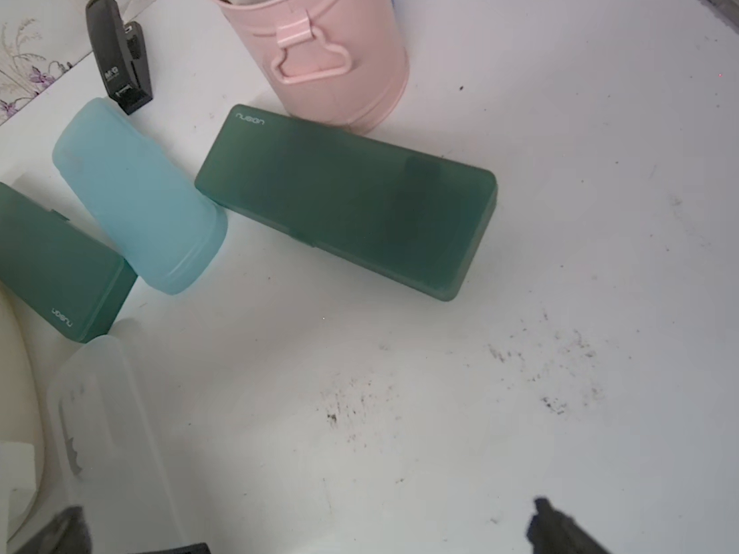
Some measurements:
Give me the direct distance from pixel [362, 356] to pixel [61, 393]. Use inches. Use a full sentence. Between pixel [362, 356] and pixel [61, 393], the distance is 9.4 inches.
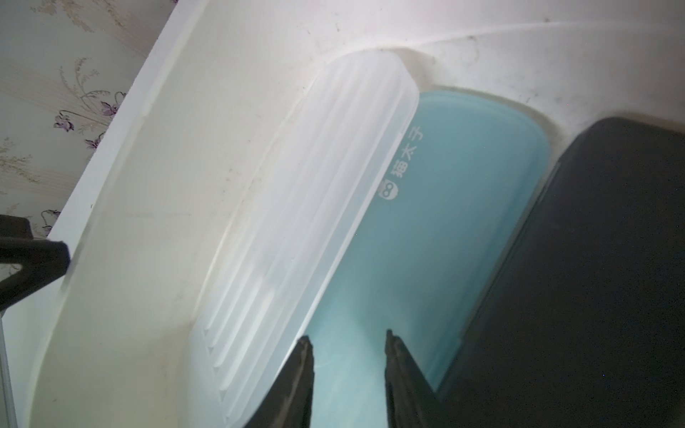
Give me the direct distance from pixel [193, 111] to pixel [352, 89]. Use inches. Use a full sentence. Between pixel [193, 111] and pixel [352, 89], the distance is 4.0 inches.
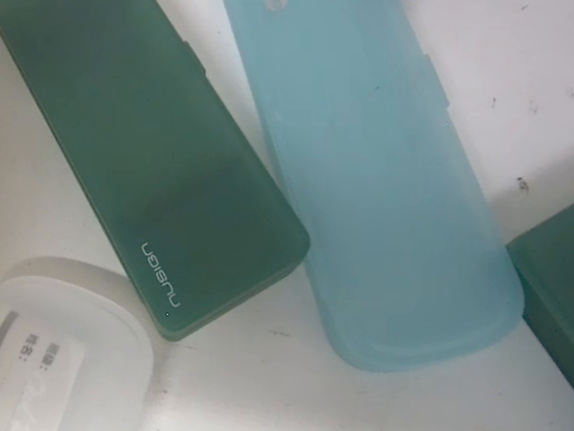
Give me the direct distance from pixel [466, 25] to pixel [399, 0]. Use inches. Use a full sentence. Between pixel [466, 25] and pixel [399, 0], the distance is 1.7 inches.
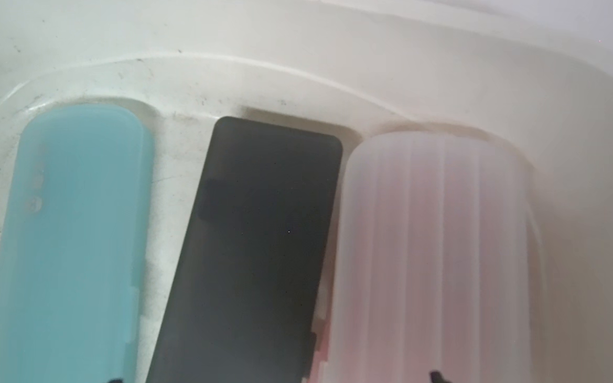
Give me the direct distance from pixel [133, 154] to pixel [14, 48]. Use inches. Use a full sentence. Between pixel [133, 154] and pixel [14, 48], the distance is 4.2 inches.
